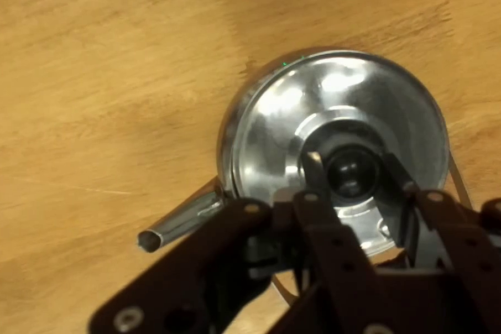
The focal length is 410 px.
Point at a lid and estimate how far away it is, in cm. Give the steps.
Position in the image: (342, 98)
Edge pixels: (236, 130), (441, 115)
Span in pixels = sqrt((441 - 236)^2 + (130 - 115)^2) = 206 px
Real span: about 8.8 cm
Distance = focal length * real span / span in pixels = 410 * 8.8 / 206 = 17.5 cm
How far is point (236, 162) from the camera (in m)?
0.178
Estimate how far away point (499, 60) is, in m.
0.257
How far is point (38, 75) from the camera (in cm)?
25.3
